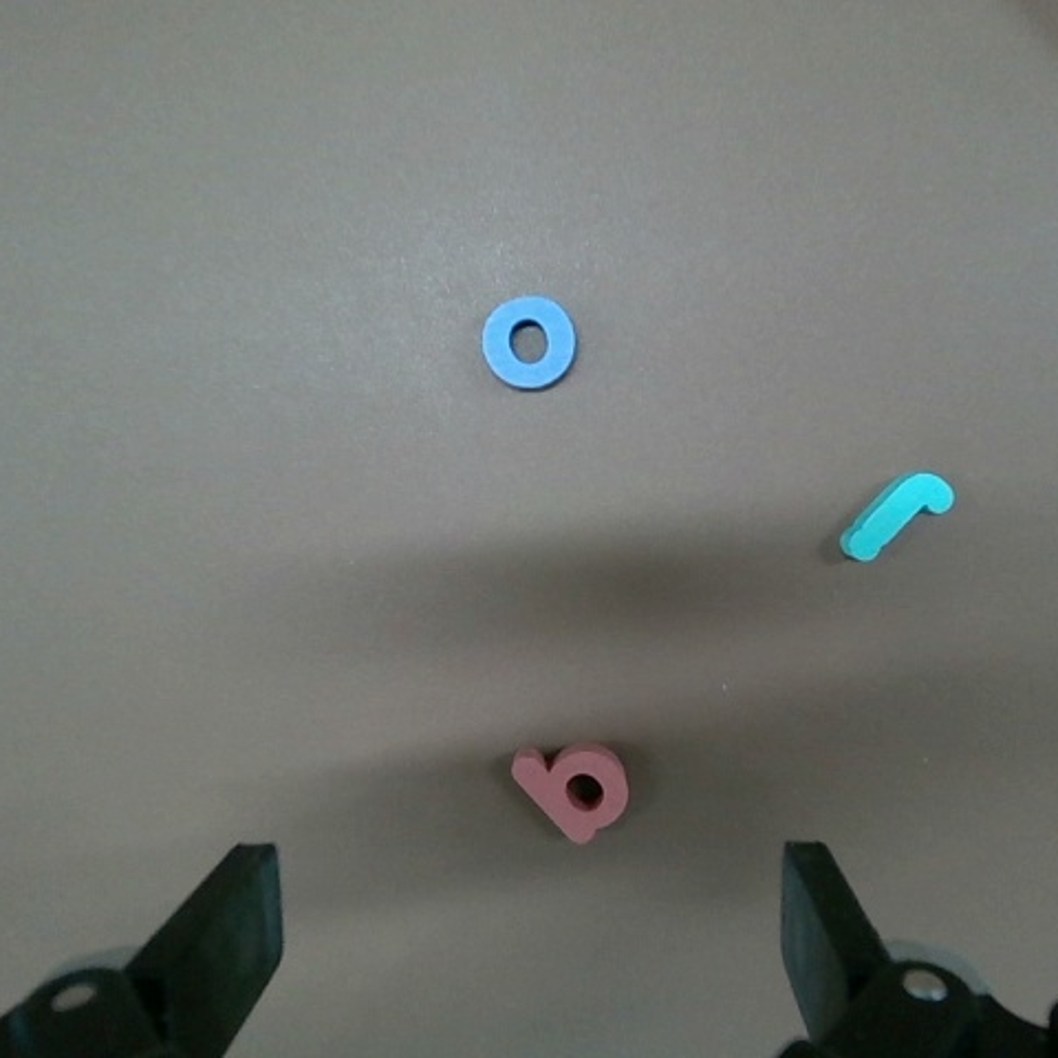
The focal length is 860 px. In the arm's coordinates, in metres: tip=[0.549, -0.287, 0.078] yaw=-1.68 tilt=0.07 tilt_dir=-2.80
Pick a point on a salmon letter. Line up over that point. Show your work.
Salmon letter: pixel (571, 790)
Spot straight below the gripper: (541, 707)
Error right in the image ≈ 0.009 m
Error up in the image ≈ -0.025 m
Image right, in the arm's axes = (cos(yaw), sin(yaw)) = (cos(-1.68), sin(-1.68)) = (-0.109, -0.994)
Image up, in the arm's axes = (-sin(yaw), cos(yaw)) = (0.994, -0.109)
Move = error right × image right + error up × image up = 0.009 × (-0.109, -0.994) + (-0.025) × (0.994, -0.109) = (-0.026, -0.006) m
Goal = tip + move = (0.549, -0.287) + (-0.026, -0.006) = (0.523, -0.293) m
Length of the move = √((-0.026)² + (-0.006)²) = 0.027 m
Already lined up (within 0.02 m)? 0.027 ≥ 0.02, so no
